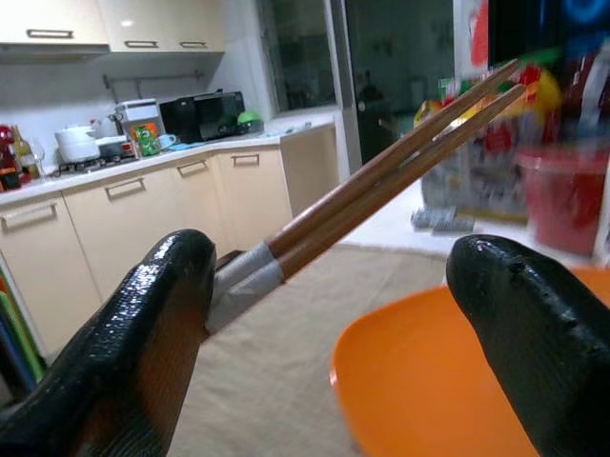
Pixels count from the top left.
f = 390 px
The chopsticks seen at [382, 187] have a depth from the camera of 0.12 m.
The camera sees the spot at pixel [278, 270] at a depth of 0.10 m.
The scene depth at the spot at pixel [505, 382] is 0.08 m.
The distance between the lens and the spot at pixel [550, 129] is 0.41 m.
The spot at pixel [549, 212] lies at roughly 0.35 m from the camera.
